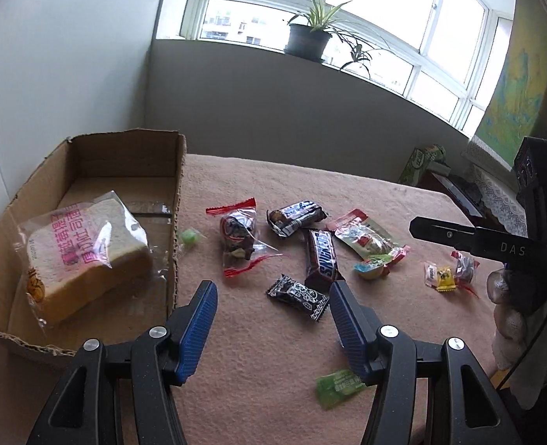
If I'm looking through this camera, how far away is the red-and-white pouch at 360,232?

The distance from the camera to the red-and-white pouch at 360,232 is 288 millimeters.

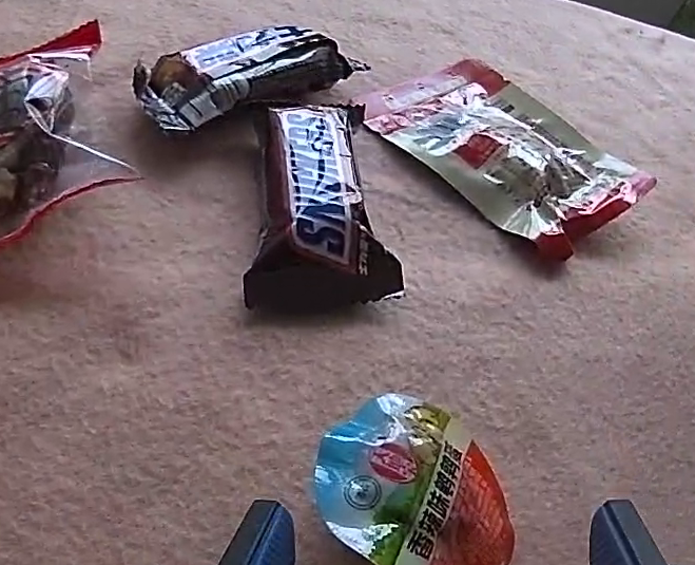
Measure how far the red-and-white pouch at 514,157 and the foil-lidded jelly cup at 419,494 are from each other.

The direct distance between the red-and-white pouch at 514,157 and the foil-lidded jelly cup at 419,494 works out to 134 millimeters.

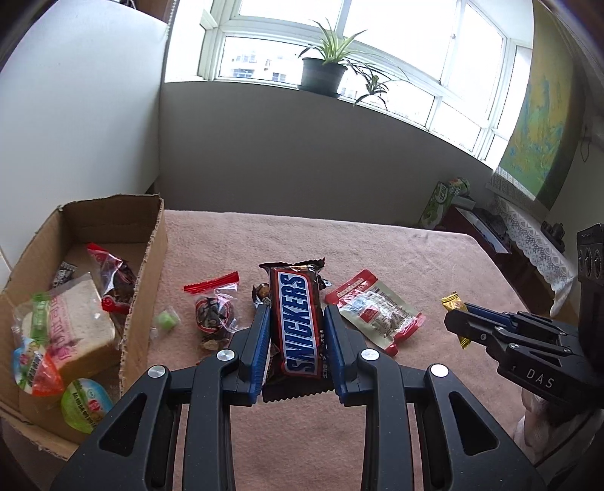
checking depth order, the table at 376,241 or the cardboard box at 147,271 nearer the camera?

When the table at 376,241 and the cardboard box at 147,271 are compared by distance to the camera, the closer is the cardboard box.

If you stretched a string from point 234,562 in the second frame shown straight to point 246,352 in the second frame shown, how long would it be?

Going straight from point 234,562 in the second frame shown to point 246,352 in the second frame shown covers 64 millimeters.

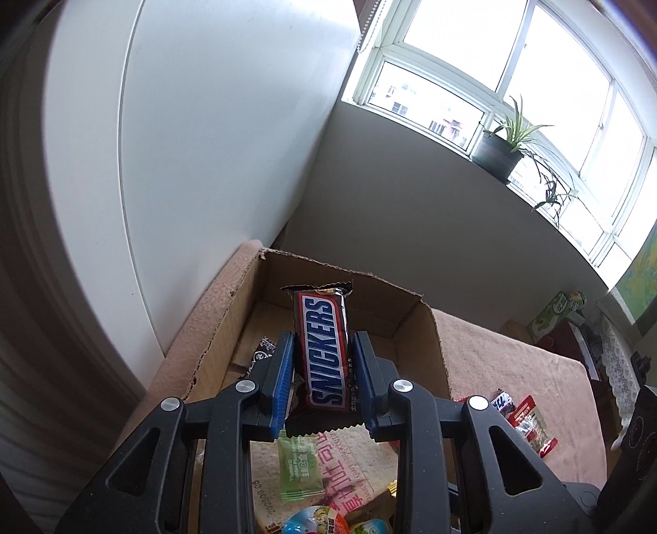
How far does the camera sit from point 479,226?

Point 479,226 appears at a camera distance of 668 millimeters.

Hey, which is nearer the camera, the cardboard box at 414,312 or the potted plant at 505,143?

Checking the cardboard box at 414,312 against the potted plant at 505,143, the one with less depth is the cardboard box.

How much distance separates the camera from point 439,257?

The estimated depth of point 439,257 from the camera is 762 millimeters.

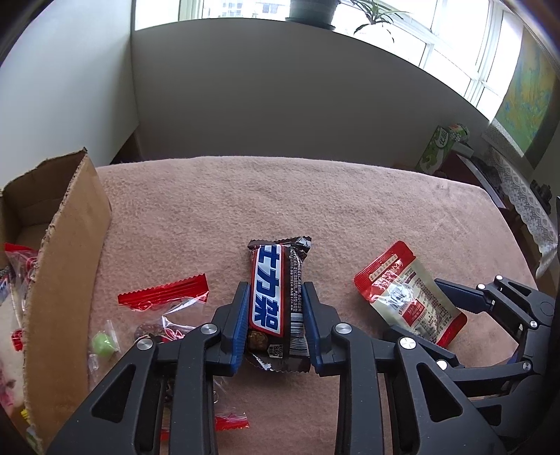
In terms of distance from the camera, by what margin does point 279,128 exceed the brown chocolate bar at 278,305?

From the viewpoint, point 279,128 is farther than the brown chocolate bar at 278,305 by approximately 521 millimeters.

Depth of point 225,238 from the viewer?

The depth at point 225,238 is 151 millimeters.

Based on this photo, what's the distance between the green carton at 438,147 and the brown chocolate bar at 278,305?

The real-world distance between the green carton at 438,147 and the brown chocolate bar at 278,305 is approximately 955 millimeters.

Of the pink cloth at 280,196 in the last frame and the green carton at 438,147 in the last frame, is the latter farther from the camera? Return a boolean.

True

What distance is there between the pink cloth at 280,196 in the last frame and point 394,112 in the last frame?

The distance of the pink cloth at 280,196 in the last frame from point 394,112 in the last frame is about 709 millimeters.

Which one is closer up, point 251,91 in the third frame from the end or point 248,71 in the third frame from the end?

Of point 251,91 in the third frame from the end and point 248,71 in the third frame from the end, the camera is closer to point 251,91 in the third frame from the end.

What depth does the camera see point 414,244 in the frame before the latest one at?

Point 414,244 in the frame before the latest one sits 750 millimeters from the camera.

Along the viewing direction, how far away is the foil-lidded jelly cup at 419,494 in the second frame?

The camera sees the foil-lidded jelly cup at 419,494 in the second frame at a depth of 121 millimeters.

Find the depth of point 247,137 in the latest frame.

Point 247,137 in the latest frame has a depth from the camera of 637 millimeters.

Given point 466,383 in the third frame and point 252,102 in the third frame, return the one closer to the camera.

Comparing how far point 466,383 in the third frame and point 252,102 in the third frame are from the camera, the nearer is point 466,383 in the third frame.

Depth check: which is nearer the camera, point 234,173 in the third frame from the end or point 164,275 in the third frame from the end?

Between point 234,173 in the third frame from the end and point 164,275 in the third frame from the end, the one that comes first in depth is point 164,275 in the third frame from the end.

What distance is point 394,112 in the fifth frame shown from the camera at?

The depth at point 394,112 in the fifth frame shown is 598 millimeters.

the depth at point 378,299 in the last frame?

The range from the camera to point 378,299 in the last frame is 131 millimeters.

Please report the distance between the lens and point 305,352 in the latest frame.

The distance from the camera to point 305,352 in the latest frame is 97 millimeters.

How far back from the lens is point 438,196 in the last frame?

The camera is separated from point 438,196 in the last frame by 240 millimeters.

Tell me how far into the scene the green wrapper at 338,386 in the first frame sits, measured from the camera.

The z-distance from the camera to the green wrapper at 338,386 in the first frame is 141 millimeters.

